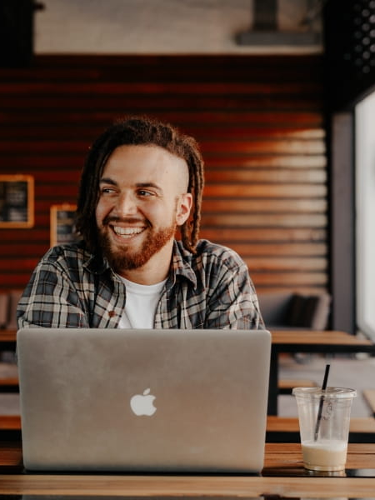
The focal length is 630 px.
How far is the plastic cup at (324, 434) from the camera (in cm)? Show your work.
Edge pixels: (328, 386), (328, 472)
Physical size ≈ 15.2 cm
Size in the image = 472 − 386 = 86 px
Depth = focal length × physical size / size in the image = 630 × 15.2 / 86 = 111.3 cm
